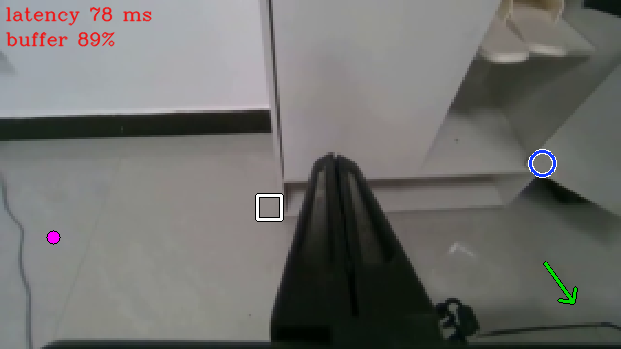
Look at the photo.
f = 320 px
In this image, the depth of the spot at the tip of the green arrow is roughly 53.6 cm.
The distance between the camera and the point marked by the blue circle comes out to 50.7 cm.
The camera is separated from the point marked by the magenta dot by 57.1 cm.
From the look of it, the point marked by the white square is 61.5 cm from the camera.
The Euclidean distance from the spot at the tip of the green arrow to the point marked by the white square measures 56.1 cm.
